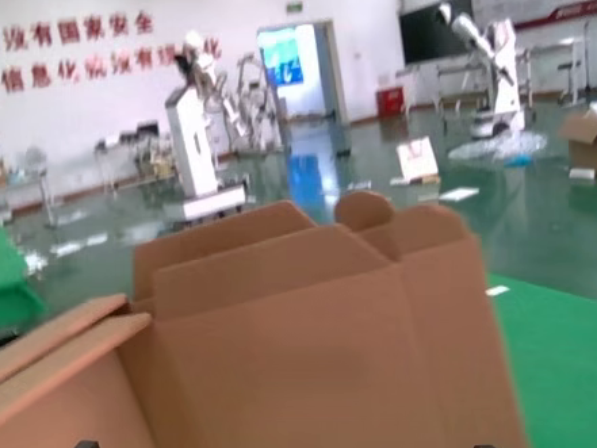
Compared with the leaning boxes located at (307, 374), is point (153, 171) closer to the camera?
No
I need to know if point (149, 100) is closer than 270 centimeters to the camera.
No
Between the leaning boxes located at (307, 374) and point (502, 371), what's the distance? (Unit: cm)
Around 13 centimeters
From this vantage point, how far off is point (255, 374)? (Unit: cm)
Around 38 centimeters
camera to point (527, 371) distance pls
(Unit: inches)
Around 25 inches
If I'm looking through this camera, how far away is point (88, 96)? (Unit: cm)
Around 635 centimeters
